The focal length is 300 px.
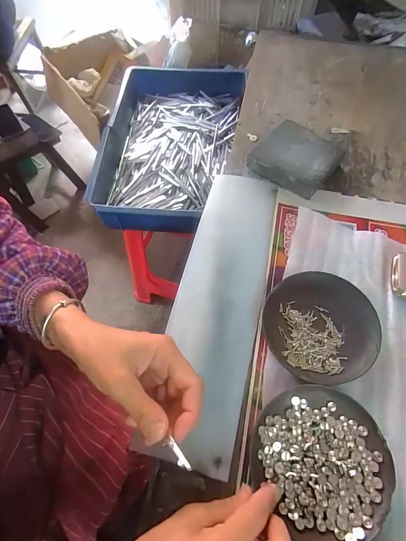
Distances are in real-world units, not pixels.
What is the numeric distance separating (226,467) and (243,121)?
47.9 centimetres

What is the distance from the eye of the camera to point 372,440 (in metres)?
0.256

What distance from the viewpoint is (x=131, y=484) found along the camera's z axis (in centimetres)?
28.4

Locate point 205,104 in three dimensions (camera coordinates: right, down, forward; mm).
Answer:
(6, -391, 707)

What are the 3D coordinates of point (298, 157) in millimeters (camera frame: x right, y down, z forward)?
(131, -154, 404)

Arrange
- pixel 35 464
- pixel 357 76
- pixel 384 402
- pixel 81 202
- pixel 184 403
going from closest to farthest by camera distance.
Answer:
pixel 184 403 < pixel 384 402 < pixel 35 464 < pixel 357 76 < pixel 81 202

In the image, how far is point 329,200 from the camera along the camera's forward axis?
40.5cm

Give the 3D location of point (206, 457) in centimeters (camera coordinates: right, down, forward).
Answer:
(0.4, 16.5, 26.3)

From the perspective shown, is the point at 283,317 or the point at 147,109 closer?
the point at 283,317

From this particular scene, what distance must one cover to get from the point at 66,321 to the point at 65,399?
0.404 feet

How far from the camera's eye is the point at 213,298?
330 millimetres

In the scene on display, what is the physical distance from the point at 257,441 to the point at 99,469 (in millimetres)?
159

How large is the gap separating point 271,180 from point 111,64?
3.108 ft

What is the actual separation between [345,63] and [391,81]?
93 mm

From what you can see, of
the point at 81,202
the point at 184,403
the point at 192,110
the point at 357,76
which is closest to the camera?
the point at 184,403

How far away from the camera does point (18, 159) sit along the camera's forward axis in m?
1.052

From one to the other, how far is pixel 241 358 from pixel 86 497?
0.637 ft

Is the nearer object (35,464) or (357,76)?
(35,464)

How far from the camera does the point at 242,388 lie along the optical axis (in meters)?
0.291

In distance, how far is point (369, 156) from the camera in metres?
0.447

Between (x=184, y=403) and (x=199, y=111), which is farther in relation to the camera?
(x=199, y=111)

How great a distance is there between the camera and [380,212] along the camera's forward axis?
15.36 inches

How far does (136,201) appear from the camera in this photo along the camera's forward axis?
57.3 centimetres
